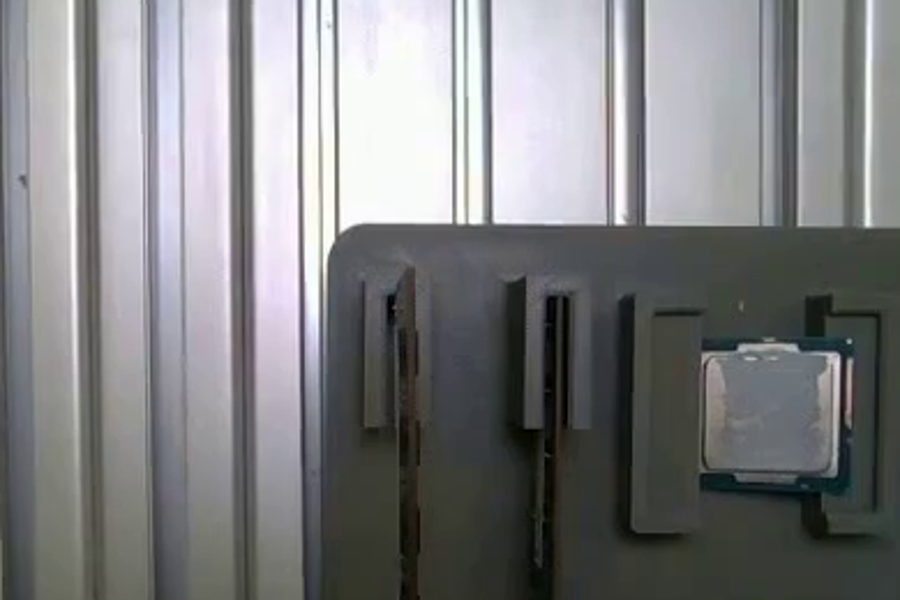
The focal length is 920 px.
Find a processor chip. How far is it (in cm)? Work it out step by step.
Position in the image: (774, 393)
Edges: (777, 340), (777, 490)
Size in pixels = 490 - 340 = 150 px
True size ~ 3.6 cm
Distance = focal length * true size / size in pixels = 920 * 3.6 / 150 = 22.1 cm
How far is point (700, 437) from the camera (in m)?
0.22
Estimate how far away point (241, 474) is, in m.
0.23
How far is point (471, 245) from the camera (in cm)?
22.4
